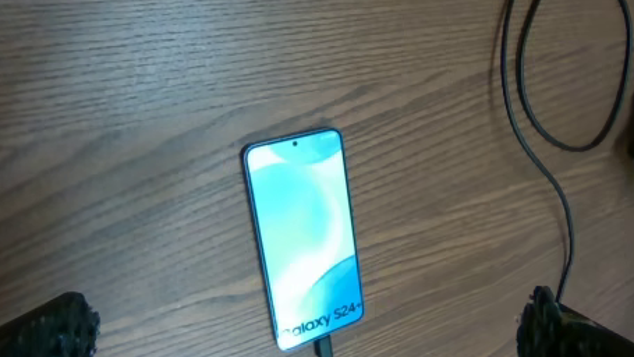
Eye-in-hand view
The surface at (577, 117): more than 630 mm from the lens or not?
no

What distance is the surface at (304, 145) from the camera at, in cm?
31.7 cm

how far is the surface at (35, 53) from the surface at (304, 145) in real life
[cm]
17.0 cm

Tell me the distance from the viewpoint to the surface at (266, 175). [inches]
12.2 in

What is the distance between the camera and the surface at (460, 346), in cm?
44.2 cm

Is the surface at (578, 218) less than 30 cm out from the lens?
no

